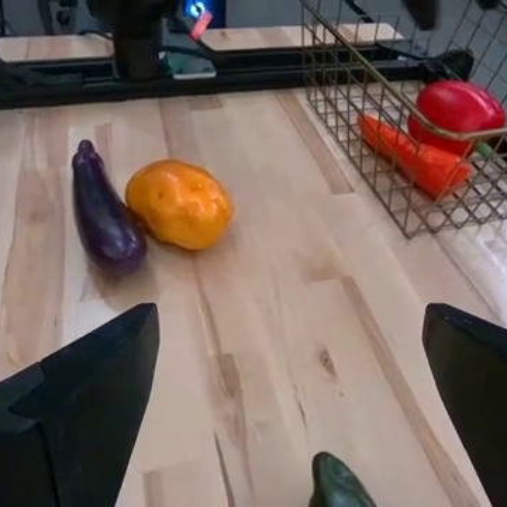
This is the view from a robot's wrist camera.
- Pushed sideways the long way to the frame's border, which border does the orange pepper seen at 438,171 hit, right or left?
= left
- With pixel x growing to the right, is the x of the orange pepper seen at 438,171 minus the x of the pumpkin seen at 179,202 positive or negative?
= positive
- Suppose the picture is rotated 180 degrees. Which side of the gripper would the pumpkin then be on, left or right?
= right
